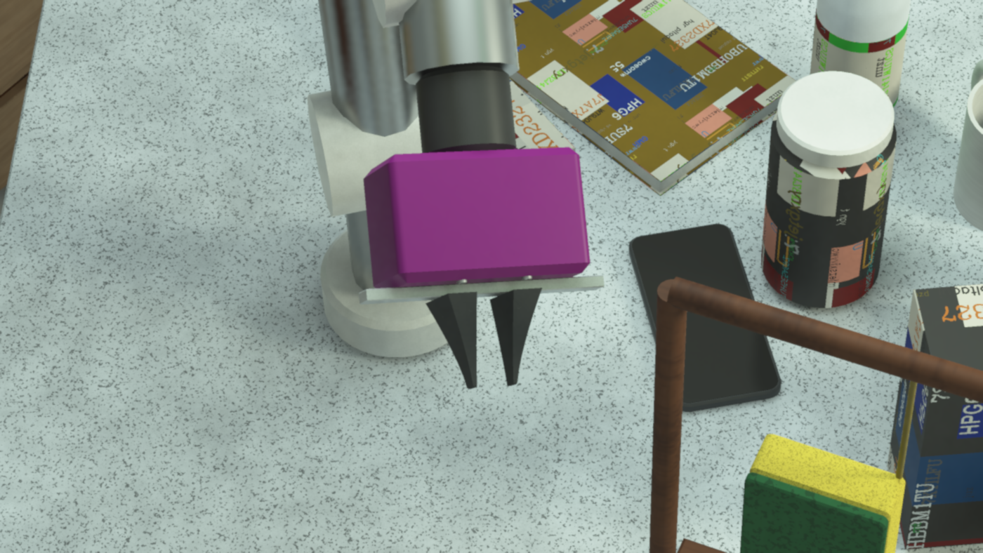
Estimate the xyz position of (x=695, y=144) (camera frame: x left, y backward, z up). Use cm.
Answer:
(-13.8, -175.3, 8.9)

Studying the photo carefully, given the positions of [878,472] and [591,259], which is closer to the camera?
[878,472]

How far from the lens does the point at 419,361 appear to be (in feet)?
5.447

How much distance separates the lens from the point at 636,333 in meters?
1.669

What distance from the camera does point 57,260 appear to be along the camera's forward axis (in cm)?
172.3

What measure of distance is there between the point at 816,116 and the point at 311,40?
42.7cm

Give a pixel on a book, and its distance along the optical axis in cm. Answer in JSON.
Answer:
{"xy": [644, 81], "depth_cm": 179.3}

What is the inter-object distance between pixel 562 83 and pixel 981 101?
0.288m

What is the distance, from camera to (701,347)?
165.0 centimetres

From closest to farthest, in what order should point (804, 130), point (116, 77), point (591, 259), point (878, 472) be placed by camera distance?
point (878, 472)
point (804, 130)
point (591, 259)
point (116, 77)

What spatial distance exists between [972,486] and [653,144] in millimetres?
365

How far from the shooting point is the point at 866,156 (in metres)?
1.571

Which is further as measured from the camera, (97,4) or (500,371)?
(97,4)

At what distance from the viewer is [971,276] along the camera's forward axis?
1.692m

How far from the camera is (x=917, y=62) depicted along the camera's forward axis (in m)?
1.818

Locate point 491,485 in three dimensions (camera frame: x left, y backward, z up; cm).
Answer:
(0.0, -159.6, -12.9)

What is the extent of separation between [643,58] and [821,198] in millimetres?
258

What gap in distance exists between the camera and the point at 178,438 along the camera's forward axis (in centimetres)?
162.6
